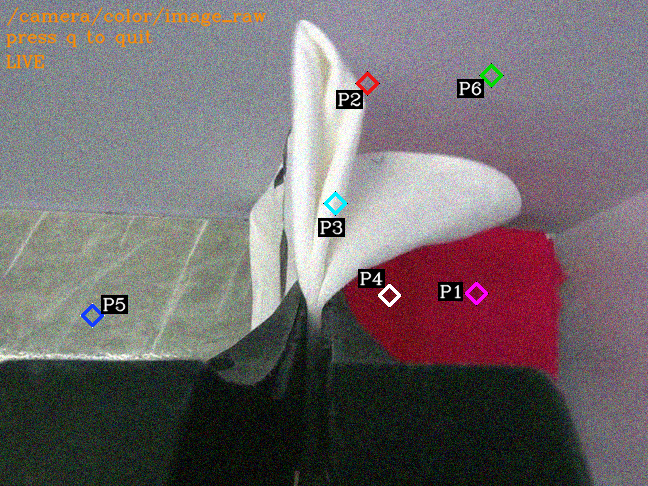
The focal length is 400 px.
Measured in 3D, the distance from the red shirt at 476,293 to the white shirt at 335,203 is 27.2 centimetres.
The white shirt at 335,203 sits 12.6 centimetres from the camera.
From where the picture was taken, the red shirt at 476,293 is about 35.8 centimetres away.
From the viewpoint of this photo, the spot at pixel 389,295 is 34.8 centimetres away.
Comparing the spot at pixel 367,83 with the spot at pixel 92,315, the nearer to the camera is the spot at pixel 367,83.
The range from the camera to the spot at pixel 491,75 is 19.6 centimetres.
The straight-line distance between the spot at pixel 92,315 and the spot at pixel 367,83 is 30.9 centimetres.
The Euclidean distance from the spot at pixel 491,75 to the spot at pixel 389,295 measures 20.2 centimetres.
